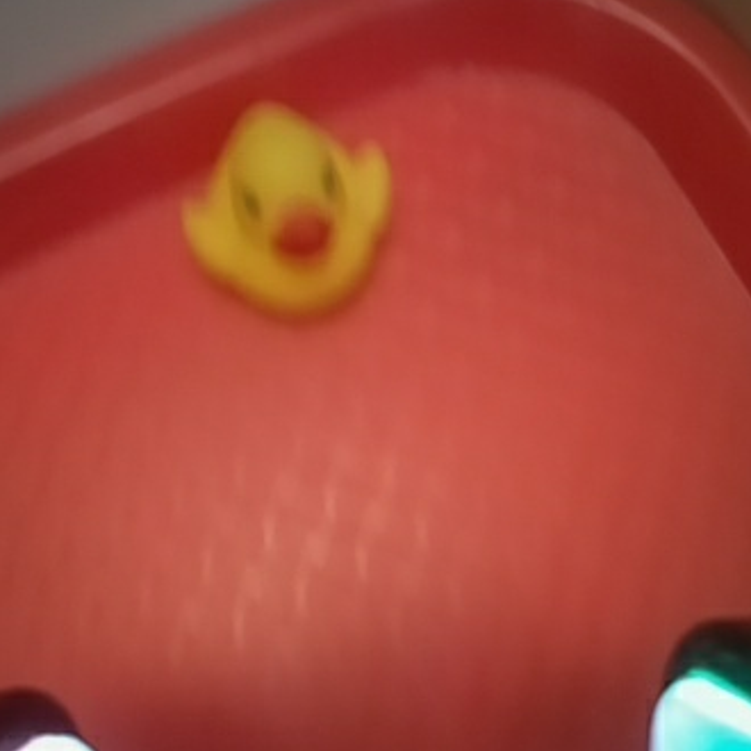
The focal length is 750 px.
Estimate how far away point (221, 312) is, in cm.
13.5
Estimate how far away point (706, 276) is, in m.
0.14
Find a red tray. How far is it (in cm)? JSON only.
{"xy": [360, 574], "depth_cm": 12.8}
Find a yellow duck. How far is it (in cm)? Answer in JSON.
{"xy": [287, 221], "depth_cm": 11.8}
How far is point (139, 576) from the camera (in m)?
0.13
